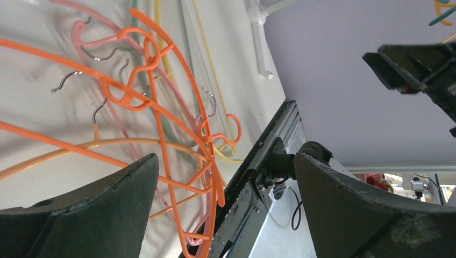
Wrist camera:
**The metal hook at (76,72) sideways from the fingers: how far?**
0.178 metres left

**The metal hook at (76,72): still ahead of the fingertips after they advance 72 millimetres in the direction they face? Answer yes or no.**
Yes

